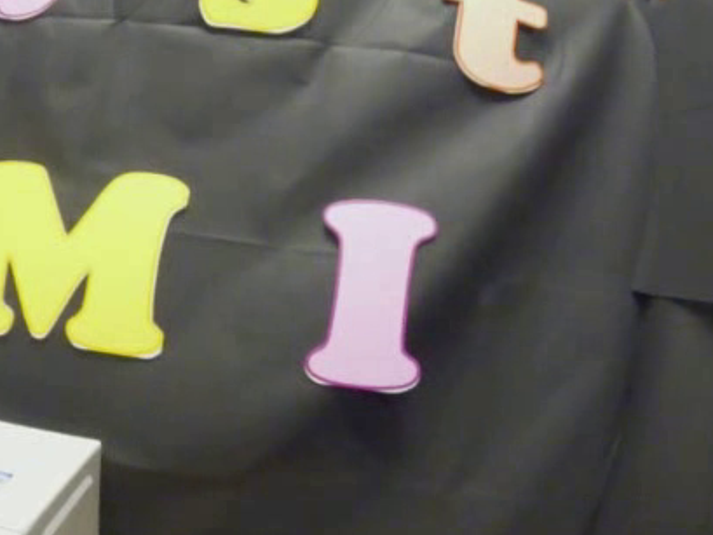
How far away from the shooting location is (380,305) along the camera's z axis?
80.7 cm

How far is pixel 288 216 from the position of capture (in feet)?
2.646

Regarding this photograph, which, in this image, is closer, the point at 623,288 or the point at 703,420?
the point at 703,420

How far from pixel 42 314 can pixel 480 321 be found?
0.662 metres

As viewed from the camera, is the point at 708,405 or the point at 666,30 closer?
the point at 708,405

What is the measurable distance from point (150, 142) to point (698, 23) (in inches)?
38.45

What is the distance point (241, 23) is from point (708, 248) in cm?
81.7

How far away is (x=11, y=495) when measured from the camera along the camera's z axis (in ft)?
1.395

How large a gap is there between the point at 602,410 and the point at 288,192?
636 mm

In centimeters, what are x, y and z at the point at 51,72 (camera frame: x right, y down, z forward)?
(-47.1, -38.2, 75.3)

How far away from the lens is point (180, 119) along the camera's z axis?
792 millimetres

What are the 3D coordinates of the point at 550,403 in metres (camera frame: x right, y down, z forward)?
(0.318, 0.237, 0.836)

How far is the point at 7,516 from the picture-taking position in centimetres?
38.2

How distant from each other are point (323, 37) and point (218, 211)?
370 mm

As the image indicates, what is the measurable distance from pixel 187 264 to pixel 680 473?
2.679 feet

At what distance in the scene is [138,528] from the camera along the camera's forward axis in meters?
0.721

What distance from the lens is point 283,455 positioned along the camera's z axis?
76.8 centimetres

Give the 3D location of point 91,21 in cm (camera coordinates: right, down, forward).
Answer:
(-41.6, -48.8, 77.0)

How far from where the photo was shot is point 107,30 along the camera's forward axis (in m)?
0.775

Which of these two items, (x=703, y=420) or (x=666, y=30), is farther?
(x=666, y=30)

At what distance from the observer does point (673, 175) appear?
2.710 ft
